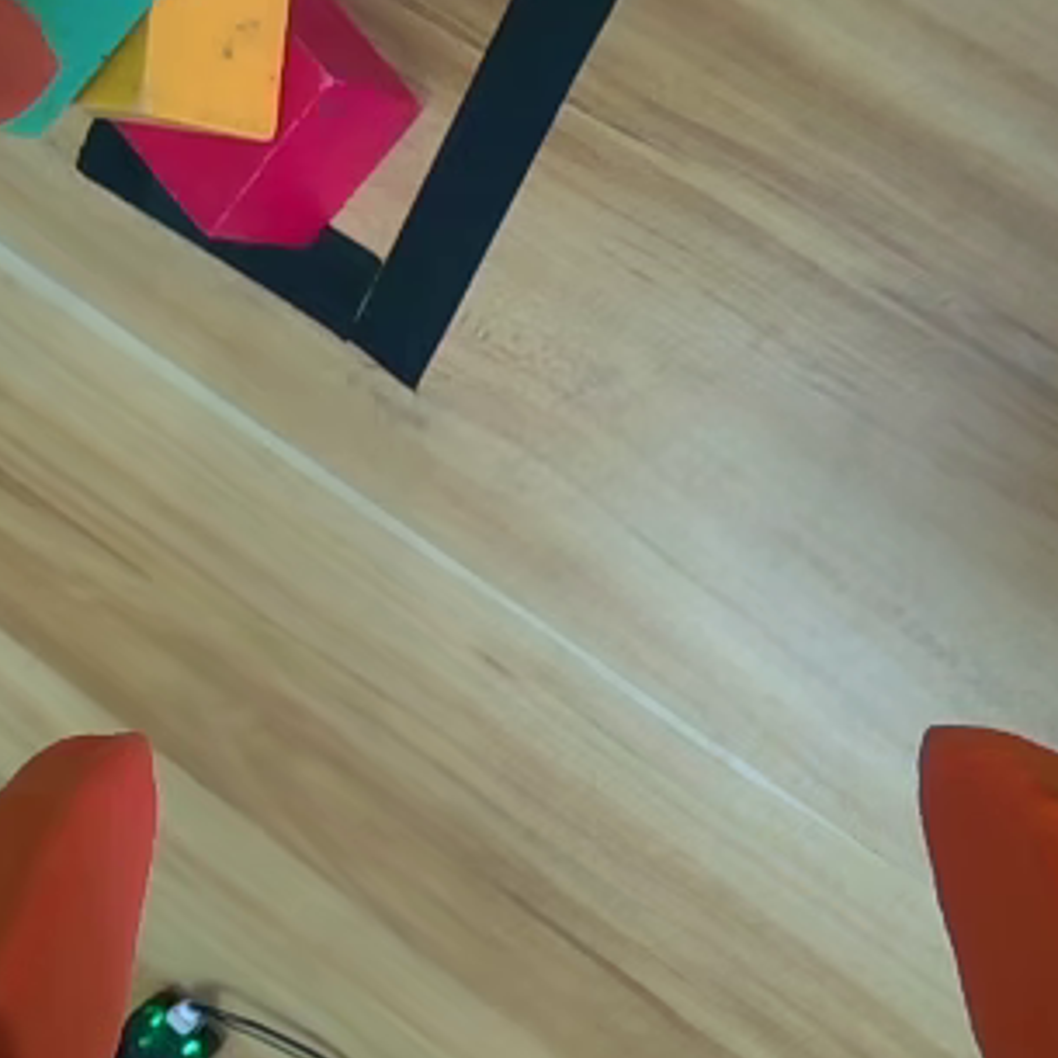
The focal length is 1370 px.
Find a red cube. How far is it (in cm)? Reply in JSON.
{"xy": [272, 189], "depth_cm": 26.7}
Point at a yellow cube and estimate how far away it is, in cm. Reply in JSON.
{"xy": [202, 57], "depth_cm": 23.0}
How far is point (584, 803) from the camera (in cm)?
31.2
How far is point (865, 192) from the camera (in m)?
0.255
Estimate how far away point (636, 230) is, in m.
0.274
